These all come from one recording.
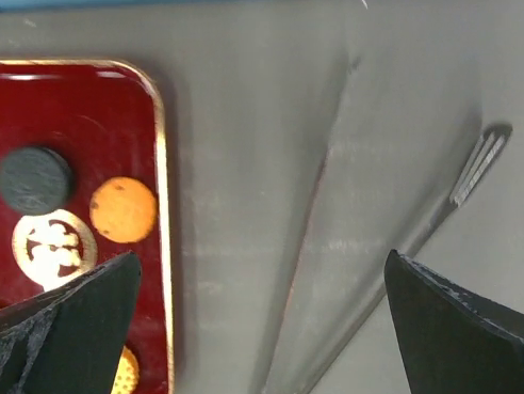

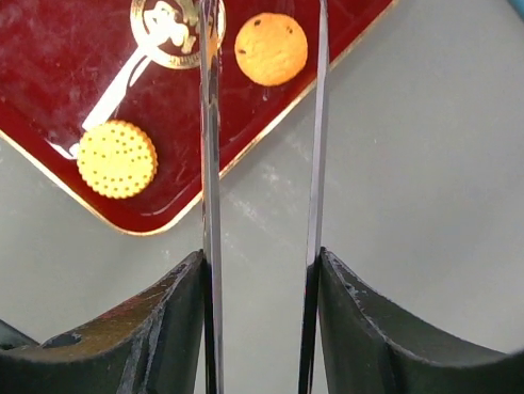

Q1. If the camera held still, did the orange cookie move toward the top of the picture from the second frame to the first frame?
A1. no

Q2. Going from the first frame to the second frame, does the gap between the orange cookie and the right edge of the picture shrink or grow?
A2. shrink

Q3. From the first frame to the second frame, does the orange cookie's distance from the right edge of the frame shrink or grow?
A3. shrink

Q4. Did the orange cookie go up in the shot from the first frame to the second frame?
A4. yes

